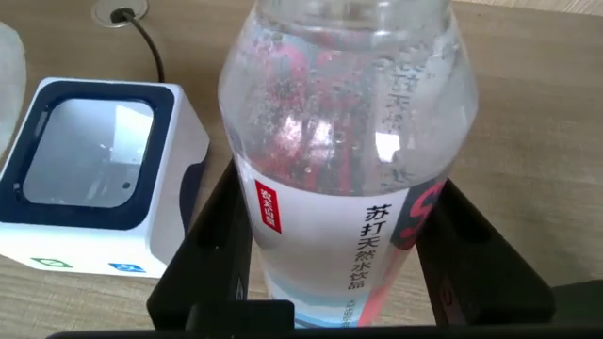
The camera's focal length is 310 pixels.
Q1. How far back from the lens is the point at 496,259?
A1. 7.5 centimetres.

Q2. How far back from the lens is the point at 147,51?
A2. 30.3 centimetres.

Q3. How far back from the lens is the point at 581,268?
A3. 21.6 centimetres.

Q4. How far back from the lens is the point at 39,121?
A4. 18.2 centimetres.

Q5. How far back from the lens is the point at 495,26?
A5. 33.4 centimetres.

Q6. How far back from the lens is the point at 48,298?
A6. 19.6 centimetres.

